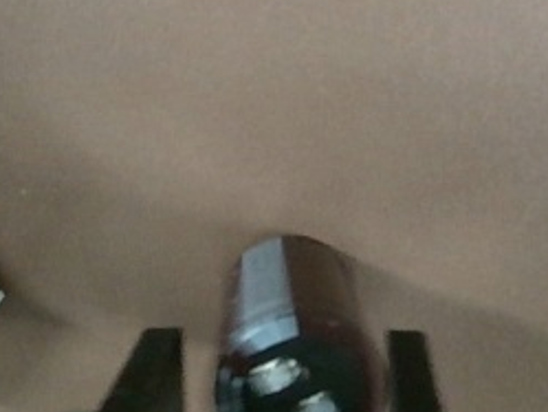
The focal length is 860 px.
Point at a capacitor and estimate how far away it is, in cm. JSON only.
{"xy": [300, 362], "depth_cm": 13.9}
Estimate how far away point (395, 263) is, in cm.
18.8
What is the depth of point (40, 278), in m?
0.18
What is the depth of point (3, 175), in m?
0.18
